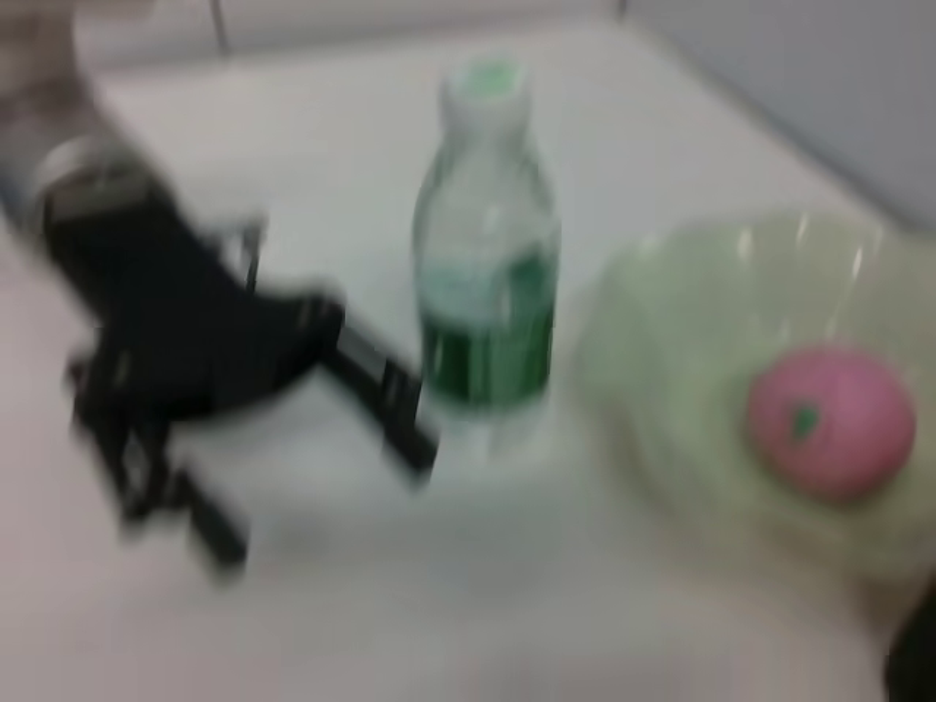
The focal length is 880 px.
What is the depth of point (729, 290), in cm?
44.8
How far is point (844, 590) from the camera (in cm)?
34.9
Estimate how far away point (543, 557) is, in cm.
36.0
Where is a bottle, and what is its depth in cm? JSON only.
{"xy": [486, 312], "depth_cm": 34.3}
